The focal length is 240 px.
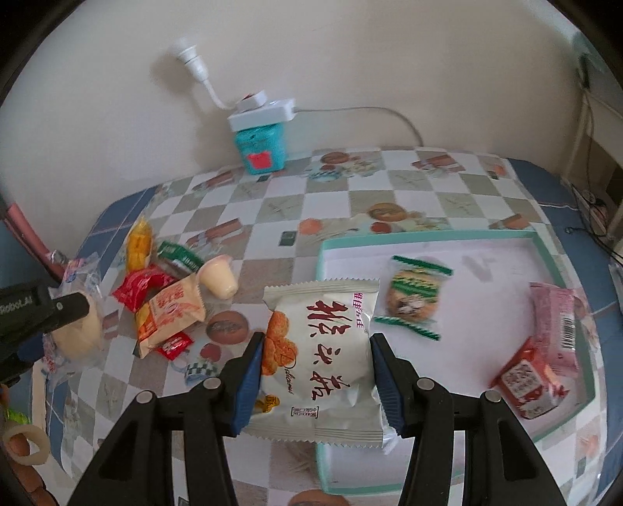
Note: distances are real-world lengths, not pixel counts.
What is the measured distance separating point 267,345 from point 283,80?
0.428 meters

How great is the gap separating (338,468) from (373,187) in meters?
0.353

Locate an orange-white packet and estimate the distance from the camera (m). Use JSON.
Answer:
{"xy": [171, 311], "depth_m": 0.218}

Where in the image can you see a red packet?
(525, 383)

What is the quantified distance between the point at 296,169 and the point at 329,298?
1.140 ft

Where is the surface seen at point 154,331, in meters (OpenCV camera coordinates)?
(-0.176, 0.062, 0.213)

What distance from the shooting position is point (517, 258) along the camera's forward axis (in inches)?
8.88

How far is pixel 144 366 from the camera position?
0.718 ft

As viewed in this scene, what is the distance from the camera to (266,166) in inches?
15.67

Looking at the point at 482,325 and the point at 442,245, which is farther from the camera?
the point at 442,245

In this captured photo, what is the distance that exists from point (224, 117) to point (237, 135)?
3.13 inches

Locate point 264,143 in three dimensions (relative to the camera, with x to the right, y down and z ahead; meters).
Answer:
(-0.086, -0.219, 0.353)

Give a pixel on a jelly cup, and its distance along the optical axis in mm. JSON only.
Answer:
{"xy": [220, 280], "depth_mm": 243}

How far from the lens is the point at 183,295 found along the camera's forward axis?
9.15 inches

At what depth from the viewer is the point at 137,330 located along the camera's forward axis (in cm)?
21.5

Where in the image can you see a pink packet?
[556, 322]

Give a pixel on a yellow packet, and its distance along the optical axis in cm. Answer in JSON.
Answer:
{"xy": [139, 243], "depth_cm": 29.0}

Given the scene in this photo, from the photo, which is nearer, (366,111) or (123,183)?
(366,111)

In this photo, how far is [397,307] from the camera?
0.201m

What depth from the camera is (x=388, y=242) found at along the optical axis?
9.69 inches

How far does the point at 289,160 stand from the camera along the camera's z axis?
0.428 meters

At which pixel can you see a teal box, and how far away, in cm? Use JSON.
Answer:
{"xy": [261, 150], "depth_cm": 36.5}

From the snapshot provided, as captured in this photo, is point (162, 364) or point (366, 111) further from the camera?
point (366, 111)
